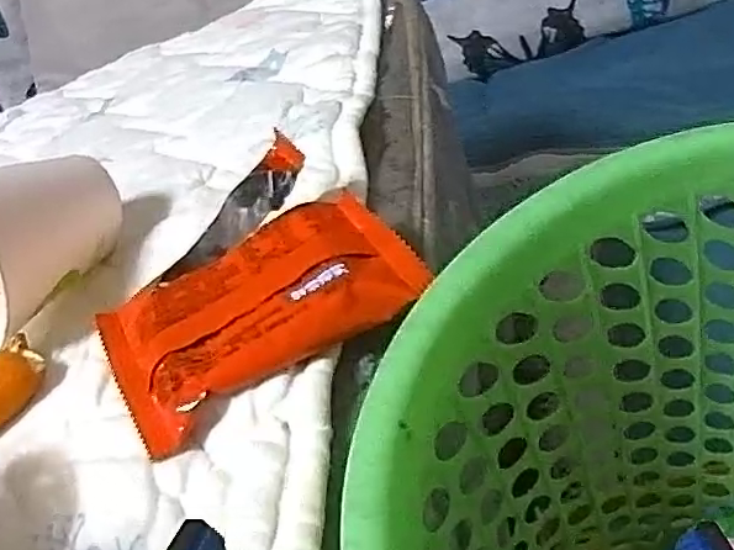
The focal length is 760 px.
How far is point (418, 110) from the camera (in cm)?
37.5
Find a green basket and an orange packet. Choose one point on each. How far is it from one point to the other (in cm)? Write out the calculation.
Green basket: pixel (727, 316), depth ≈ 29.6 cm
Orange packet: pixel (322, 271), depth ≈ 24.0 cm
Difference across the image ≈ 15.4 cm
Depth difference = 29.6 − 24.0 = 5.6 cm
Total distance = √(difference across the image² + depth difference²) = √(15.4² + 5.6²) = 16.4 cm
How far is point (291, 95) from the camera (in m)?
0.398
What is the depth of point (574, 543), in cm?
32.8
